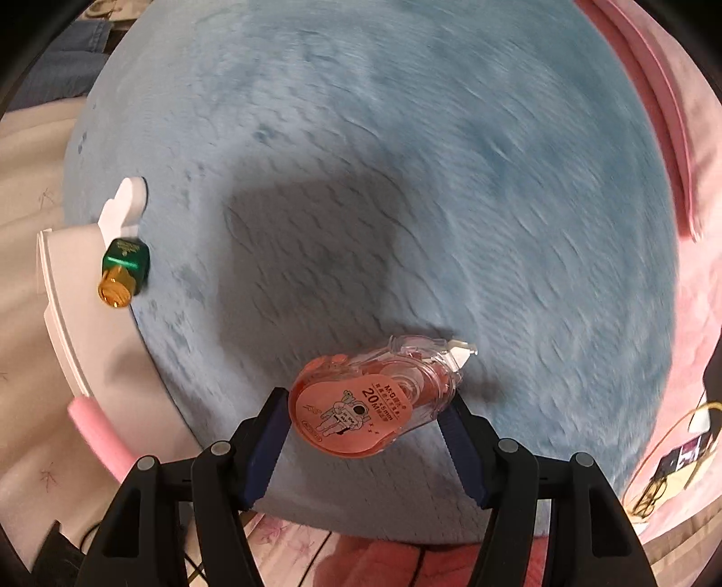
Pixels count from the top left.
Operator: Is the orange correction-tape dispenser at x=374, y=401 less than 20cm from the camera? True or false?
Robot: True
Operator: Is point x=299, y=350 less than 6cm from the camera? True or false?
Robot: False
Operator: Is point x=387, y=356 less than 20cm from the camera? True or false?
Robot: True
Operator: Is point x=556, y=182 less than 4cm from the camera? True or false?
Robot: False
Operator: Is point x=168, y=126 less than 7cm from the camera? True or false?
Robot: False
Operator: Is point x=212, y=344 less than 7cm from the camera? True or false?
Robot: False
